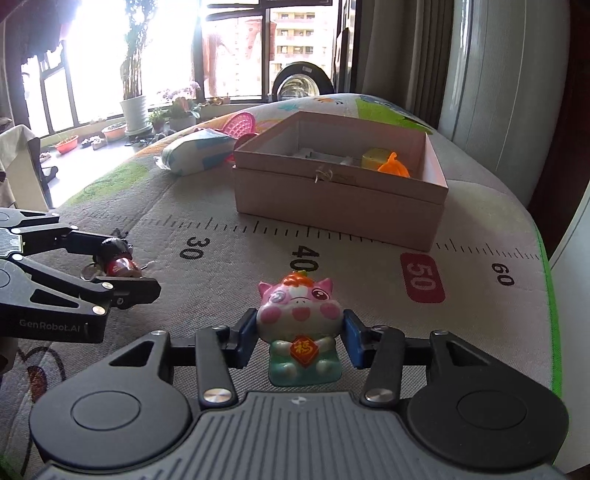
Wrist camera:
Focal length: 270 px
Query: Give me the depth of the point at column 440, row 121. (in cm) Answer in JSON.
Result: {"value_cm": 64.5}
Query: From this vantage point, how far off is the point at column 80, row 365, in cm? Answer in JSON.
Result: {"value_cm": 13.8}
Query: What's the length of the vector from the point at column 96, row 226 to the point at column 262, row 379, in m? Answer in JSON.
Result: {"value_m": 0.263}
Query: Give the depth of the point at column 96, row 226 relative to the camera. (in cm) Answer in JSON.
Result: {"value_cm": 25.9}
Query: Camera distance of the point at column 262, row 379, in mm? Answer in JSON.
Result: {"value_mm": 151}
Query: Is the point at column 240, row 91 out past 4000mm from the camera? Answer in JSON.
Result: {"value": false}
